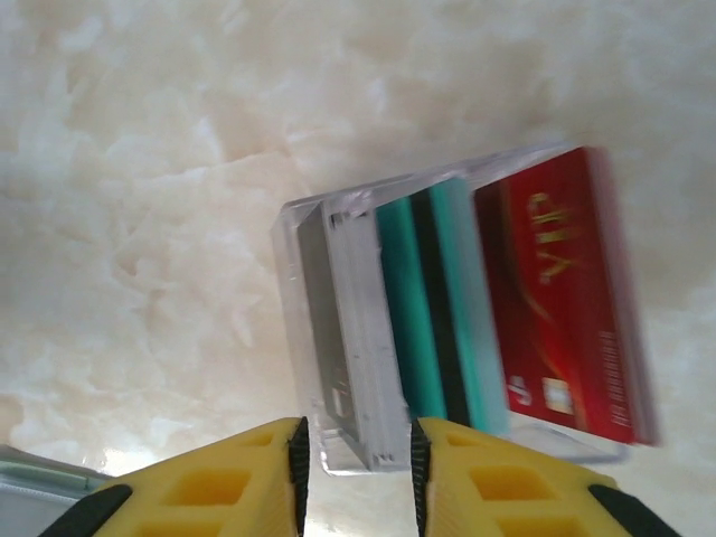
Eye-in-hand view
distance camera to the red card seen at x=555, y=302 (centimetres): 13.9
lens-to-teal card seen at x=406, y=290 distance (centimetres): 16.0
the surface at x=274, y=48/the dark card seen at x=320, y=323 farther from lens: surface at x=274, y=48
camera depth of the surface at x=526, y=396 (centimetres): 15.7
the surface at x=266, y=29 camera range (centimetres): 21.6
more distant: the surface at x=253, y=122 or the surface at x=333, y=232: surface at x=253, y=122
